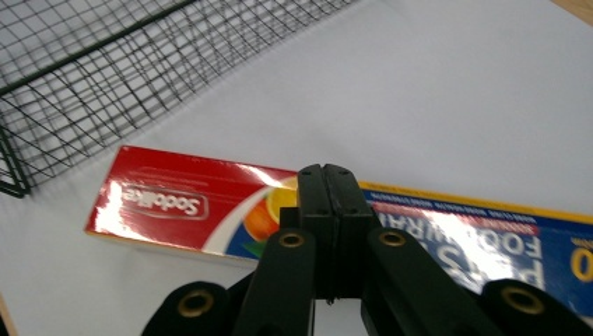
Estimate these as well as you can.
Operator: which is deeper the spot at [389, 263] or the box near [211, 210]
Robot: the box near [211, 210]
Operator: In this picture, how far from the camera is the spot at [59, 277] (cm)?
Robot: 19.6 cm
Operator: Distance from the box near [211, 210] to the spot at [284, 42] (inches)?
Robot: 7.1 in
